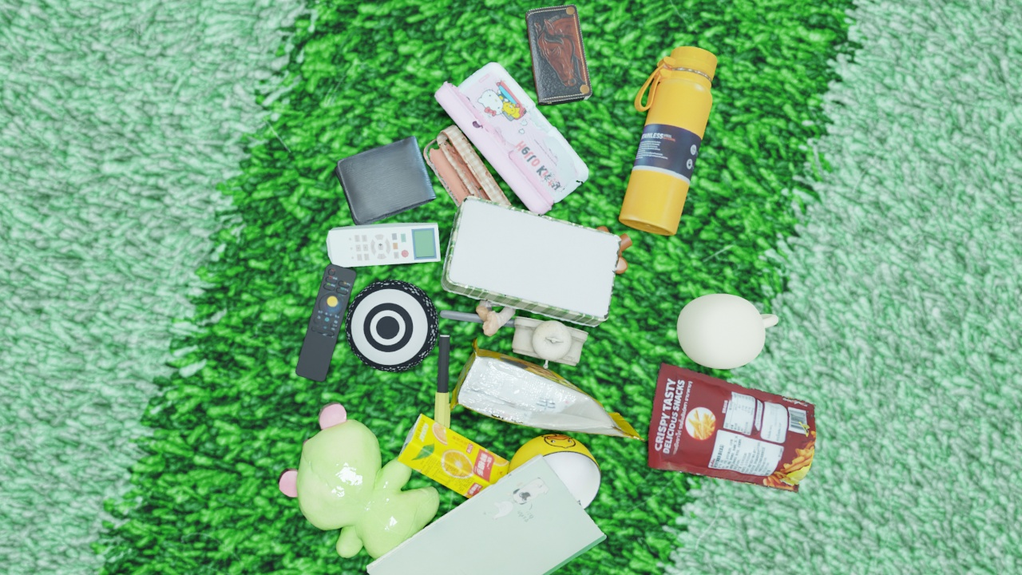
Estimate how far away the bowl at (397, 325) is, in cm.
92.9
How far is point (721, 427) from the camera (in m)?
0.92
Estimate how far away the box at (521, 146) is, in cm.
93.3
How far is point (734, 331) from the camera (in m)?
0.89
